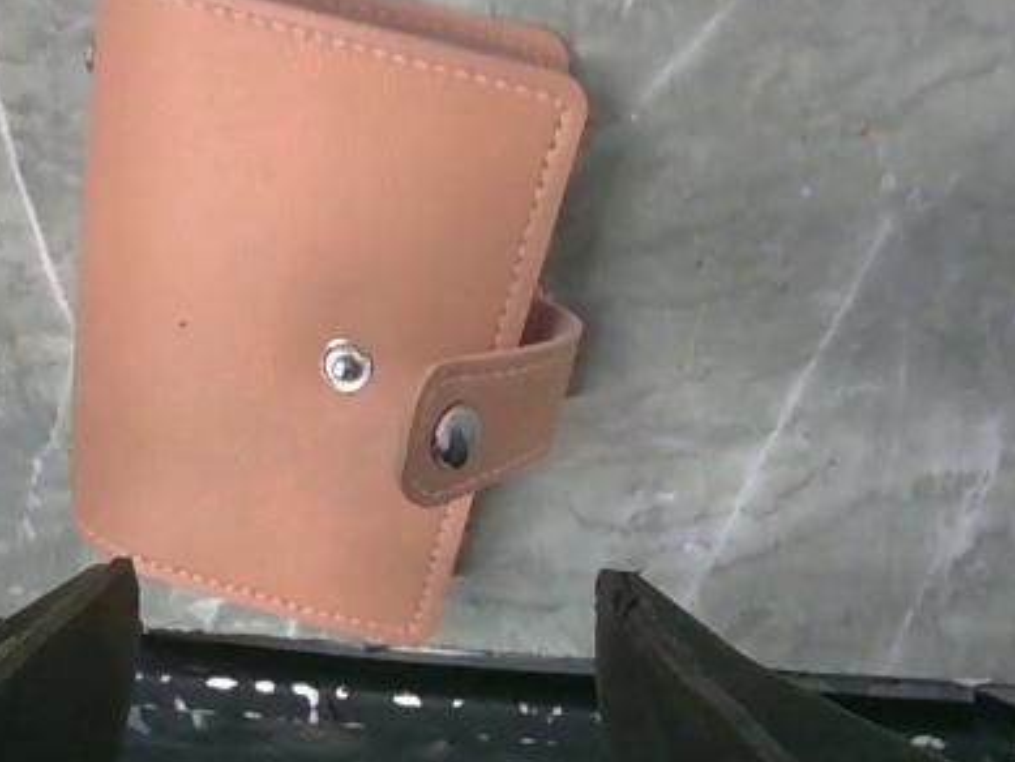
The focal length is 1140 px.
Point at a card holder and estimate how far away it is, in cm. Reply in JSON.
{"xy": [322, 343], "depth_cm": 18.3}
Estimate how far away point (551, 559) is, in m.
0.21
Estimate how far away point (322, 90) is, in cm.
16.5
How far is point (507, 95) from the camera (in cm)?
16.2
